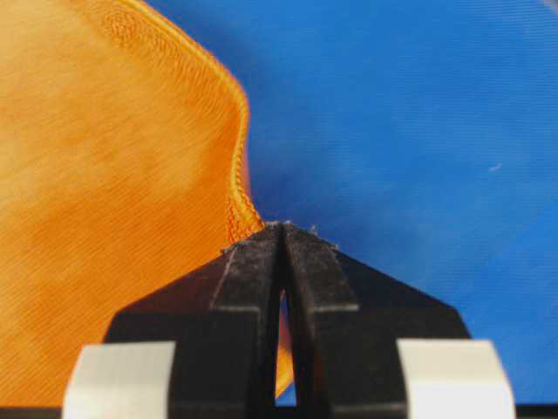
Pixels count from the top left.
Tell me the distance between the camera and the spot at (514, 206). Give it in inches. Leave out the unit.
8.9
How far is the towel @ (105, 175) from me, looking through this camera? Give it in inches. Leave out the unit.
8.8
In terms of distance from the camera, by what margin does the spot at (64, 188) exceed the spot at (213, 291)? Give it in inches. Leave out the unit.
4.9
